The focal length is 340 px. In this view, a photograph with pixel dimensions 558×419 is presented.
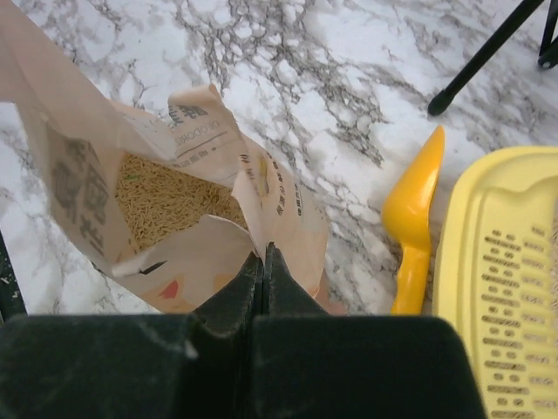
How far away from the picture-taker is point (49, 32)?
47.2cm

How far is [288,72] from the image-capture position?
41.3 cm

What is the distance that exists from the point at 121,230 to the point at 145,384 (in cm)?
15.8

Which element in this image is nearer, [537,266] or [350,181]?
[537,266]

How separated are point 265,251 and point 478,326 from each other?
6.14 inches

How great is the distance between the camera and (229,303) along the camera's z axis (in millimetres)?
88

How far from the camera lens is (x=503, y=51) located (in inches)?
15.80

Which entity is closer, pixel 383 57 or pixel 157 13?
pixel 383 57

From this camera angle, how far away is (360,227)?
1.101 ft

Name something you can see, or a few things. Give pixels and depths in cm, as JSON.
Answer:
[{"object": "yellow-orange scoop", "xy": [417, 209], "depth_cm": 28.0}]

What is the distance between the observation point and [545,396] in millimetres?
198

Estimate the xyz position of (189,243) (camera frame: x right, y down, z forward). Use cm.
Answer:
(-4.7, 1.7, 17.5)

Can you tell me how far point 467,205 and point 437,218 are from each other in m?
0.085

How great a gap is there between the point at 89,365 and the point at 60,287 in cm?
37.1

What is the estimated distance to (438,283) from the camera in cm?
23.2

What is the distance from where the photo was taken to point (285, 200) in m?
0.176

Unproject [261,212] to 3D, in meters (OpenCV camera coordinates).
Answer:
(-0.009, 0.001, 0.149)

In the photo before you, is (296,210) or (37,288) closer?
(296,210)
